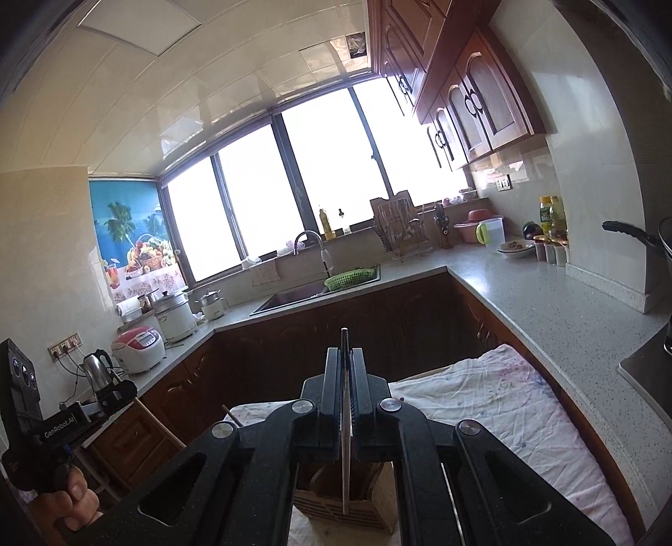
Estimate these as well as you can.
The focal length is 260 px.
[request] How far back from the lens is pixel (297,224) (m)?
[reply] Pixel (297,224) is at a depth of 1.99 m.
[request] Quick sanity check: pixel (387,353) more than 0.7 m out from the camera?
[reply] Yes.
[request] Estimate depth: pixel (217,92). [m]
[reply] The camera is separated from pixel (217,92) by 1.21 m.
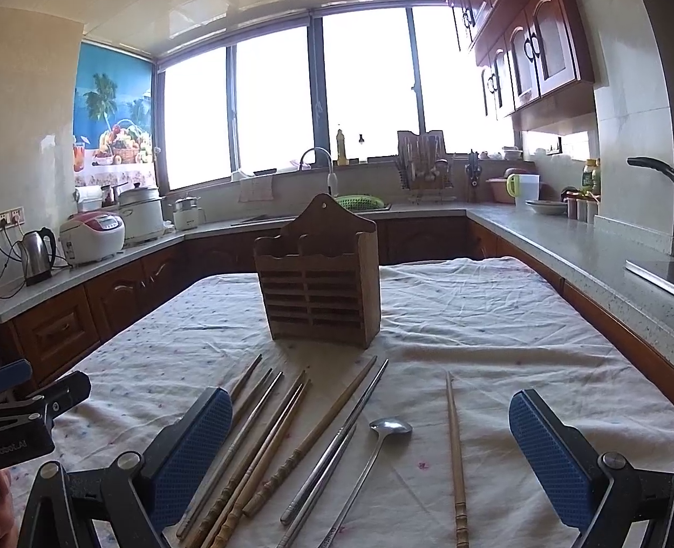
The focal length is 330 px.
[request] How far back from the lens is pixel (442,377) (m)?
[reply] Pixel (442,377) is at a depth of 0.31 m.
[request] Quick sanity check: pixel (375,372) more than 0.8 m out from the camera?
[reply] No.
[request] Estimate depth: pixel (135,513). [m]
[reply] The camera is separated from pixel (135,513) by 0.04 m.
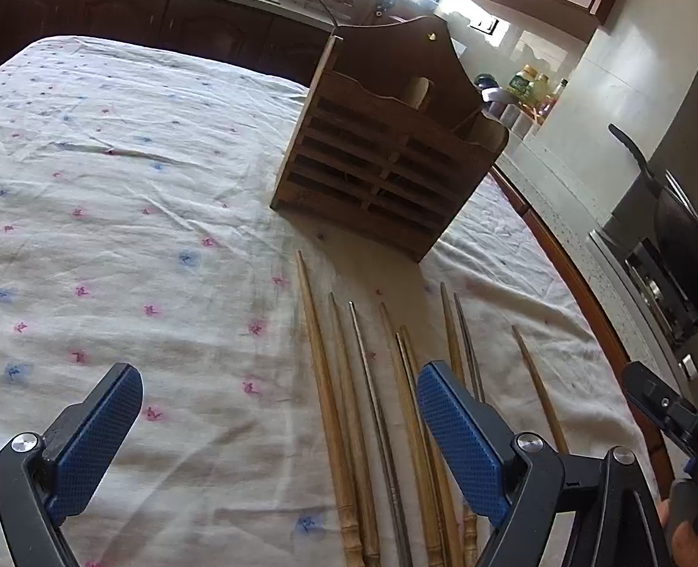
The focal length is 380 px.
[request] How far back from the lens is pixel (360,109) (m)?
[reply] Pixel (360,109) is at a depth of 0.23 m.
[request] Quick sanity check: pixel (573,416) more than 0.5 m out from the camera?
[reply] No.
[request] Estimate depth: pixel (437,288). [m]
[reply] The camera is separated from pixel (437,288) by 0.31 m.
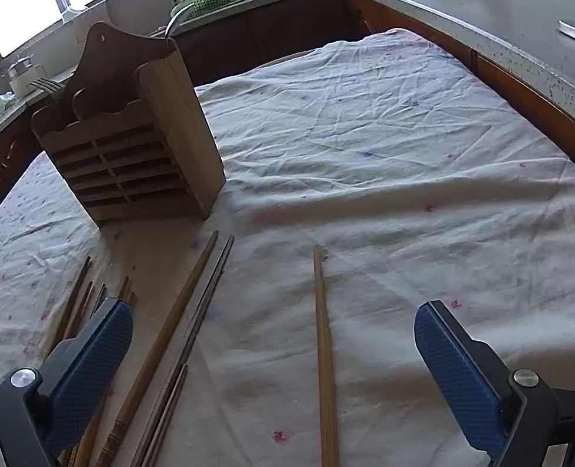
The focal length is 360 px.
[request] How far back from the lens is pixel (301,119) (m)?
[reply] Pixel (301,119) is at a depth of 0.39 m.
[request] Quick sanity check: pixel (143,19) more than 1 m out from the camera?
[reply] Yes.
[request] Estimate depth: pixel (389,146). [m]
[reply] The camera is separated from pixel (389,146) by 0.30 m.
